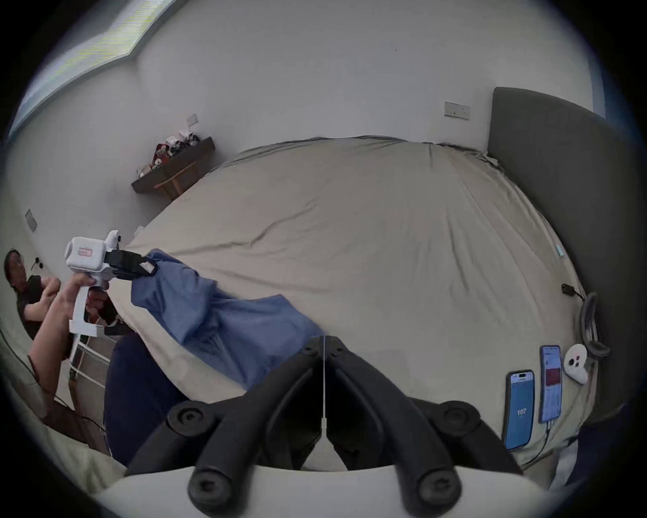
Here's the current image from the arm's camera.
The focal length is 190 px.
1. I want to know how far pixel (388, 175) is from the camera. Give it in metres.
The camera is 0.677 m from pixel (388, 175).
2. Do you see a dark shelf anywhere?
Yes.
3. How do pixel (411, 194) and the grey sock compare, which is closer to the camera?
No grey sock in view, so I can't say.
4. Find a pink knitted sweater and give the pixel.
I don't see any pink knitted sweater in this image.
